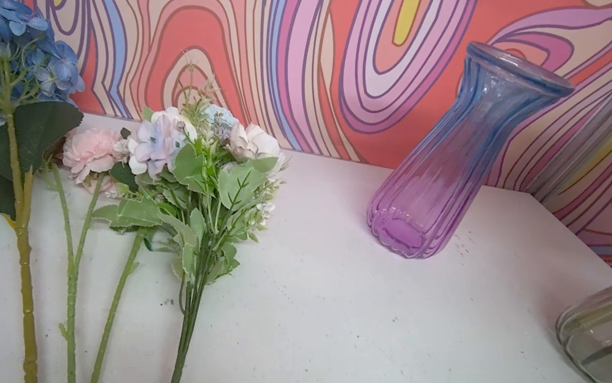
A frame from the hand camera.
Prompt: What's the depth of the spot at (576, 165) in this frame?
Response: Its depth is about 78.9 centimetres.

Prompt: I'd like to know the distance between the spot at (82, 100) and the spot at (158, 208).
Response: About 29.6 centimetres, straight-line.

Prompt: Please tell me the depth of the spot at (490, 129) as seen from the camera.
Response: I'd say 38.9 centimetres.

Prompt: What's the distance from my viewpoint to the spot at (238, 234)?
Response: About 31.8 centimetres.

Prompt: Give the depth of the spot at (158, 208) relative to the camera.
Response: Close to 30.3 centimetres.

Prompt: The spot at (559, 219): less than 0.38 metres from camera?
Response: no

